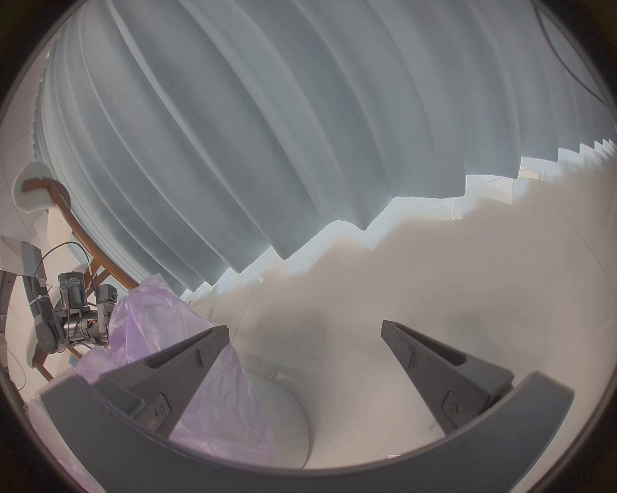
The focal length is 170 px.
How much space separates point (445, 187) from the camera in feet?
0.925

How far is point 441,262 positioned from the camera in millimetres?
238

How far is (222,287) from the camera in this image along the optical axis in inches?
23.79

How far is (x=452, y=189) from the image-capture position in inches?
10.76

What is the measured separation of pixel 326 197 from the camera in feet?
1.268

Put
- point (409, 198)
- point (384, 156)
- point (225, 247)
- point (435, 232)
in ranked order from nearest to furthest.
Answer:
point (435, 232), point (384, 156), point (409, 198), point (225, 247)

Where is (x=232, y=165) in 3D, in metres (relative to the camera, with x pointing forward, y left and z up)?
(0.308, 0.155, 0.168)

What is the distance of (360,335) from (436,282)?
148 millimetres

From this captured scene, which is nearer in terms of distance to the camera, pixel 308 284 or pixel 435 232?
pixel 435 232

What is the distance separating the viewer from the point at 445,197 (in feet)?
0.973

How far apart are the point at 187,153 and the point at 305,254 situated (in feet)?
1.357

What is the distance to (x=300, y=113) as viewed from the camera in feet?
0.827

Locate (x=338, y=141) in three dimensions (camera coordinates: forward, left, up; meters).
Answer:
(0.270, -0.057, 0.190)

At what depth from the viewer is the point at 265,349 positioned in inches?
11.89

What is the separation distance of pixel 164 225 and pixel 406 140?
27.44 inches

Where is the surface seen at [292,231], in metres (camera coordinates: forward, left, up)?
(0.409, 0.038, 0.037)

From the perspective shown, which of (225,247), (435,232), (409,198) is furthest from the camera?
(225,247)

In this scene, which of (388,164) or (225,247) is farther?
(225,247)

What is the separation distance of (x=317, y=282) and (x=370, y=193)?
0.226 m

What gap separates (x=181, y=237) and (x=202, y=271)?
14.2 cm

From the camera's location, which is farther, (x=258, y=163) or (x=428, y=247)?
(x=258, y=163)

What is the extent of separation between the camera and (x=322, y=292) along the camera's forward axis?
1.091 feet

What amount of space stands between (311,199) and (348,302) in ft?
0.813
